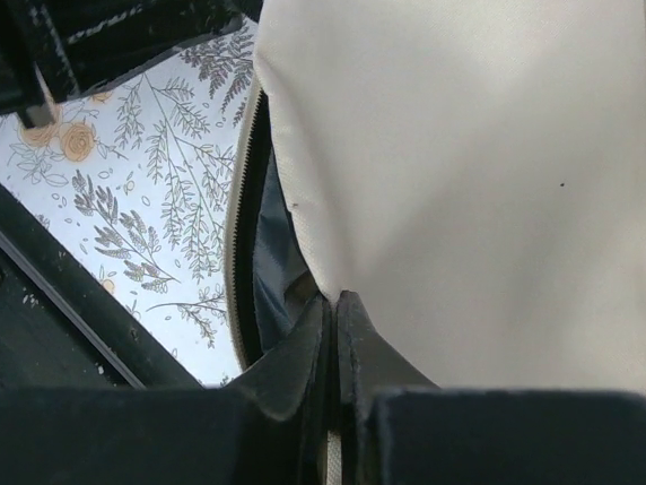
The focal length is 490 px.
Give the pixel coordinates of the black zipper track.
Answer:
(243,226)

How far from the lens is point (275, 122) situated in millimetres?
167

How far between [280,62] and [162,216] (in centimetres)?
15.9

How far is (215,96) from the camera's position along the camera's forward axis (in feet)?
1.00

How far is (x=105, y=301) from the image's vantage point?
319 millimetres

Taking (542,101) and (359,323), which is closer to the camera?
(359,323)

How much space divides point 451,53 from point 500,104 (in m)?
0.03

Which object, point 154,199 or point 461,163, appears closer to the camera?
point 461,163

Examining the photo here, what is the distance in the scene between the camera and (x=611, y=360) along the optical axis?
7.77 inches

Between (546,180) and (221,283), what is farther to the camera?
(221,283)

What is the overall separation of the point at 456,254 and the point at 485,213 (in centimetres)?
2.2

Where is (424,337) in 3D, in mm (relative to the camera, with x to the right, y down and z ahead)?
(43, 40, 204)

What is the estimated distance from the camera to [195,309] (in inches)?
11.59

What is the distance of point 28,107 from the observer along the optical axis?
166 mm

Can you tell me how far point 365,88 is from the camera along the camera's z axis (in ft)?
0.66

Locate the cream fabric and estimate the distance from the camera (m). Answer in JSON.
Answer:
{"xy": [487, 136], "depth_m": 0.208}

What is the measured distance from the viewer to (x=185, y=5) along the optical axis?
198 mm

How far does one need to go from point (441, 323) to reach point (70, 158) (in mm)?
275

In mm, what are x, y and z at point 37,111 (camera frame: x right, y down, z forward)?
(-97, -45, 169)
